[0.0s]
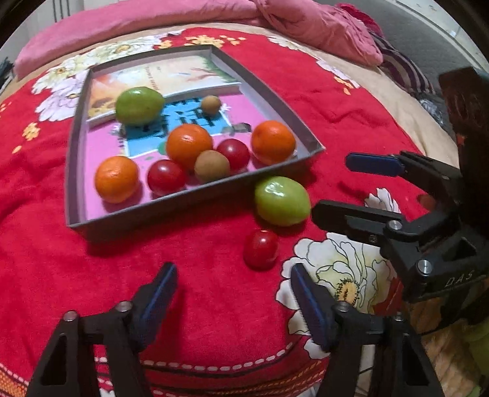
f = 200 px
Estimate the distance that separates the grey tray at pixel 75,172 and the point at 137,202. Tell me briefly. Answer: Just about 69mm.
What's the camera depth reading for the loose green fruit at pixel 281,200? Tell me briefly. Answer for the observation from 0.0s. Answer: I'd estimate 150mm.
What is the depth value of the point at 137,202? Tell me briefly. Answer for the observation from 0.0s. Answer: Roughly 145mm.
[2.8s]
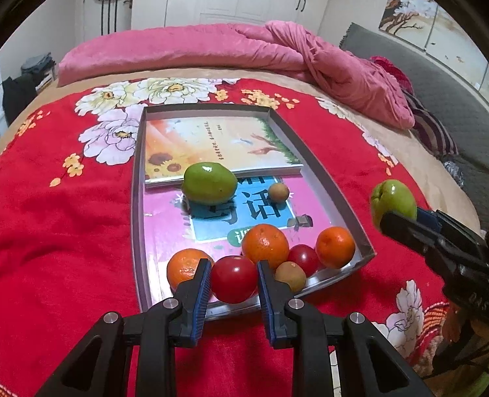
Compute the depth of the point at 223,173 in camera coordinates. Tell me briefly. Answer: Its depth is about 190mm.
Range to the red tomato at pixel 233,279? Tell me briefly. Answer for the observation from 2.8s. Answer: It's 104mm away.
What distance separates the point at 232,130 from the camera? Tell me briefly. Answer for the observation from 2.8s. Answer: The camera is 298mm from the point at 232,130.
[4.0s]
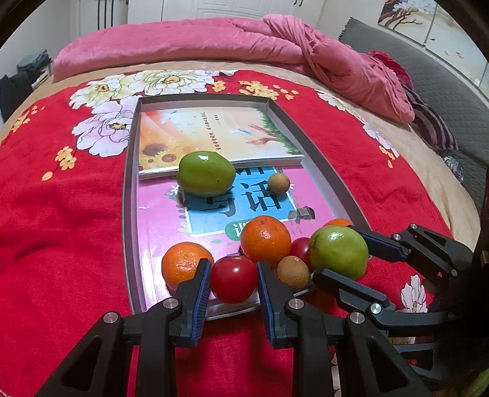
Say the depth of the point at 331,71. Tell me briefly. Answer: 550mm or so.
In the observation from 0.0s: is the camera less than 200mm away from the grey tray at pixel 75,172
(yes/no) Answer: yes
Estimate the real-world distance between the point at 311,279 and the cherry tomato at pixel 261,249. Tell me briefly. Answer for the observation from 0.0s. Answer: It's about 51mm.
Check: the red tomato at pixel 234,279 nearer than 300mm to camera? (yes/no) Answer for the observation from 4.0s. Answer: yes
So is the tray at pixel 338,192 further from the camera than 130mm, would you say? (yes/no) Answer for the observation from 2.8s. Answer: yes
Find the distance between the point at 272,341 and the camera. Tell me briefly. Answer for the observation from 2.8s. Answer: It's roughly 61mm from the lens.
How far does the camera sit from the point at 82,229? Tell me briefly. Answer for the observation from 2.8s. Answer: 158mm.
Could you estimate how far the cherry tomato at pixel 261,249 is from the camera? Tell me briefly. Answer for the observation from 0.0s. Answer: Depth: 140mm.
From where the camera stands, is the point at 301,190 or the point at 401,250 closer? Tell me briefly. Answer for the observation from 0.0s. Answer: That would be the point at 401,250.
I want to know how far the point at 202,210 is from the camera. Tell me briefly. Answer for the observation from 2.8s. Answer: Approximately 203mm.
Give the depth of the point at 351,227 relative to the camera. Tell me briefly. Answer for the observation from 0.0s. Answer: Maybe 92mm.
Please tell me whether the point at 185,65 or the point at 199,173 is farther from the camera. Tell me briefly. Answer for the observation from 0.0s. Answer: The point at 185,65 is more distant.
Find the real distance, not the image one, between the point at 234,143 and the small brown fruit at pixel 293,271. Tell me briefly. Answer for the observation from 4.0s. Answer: The distance is about 173mm.
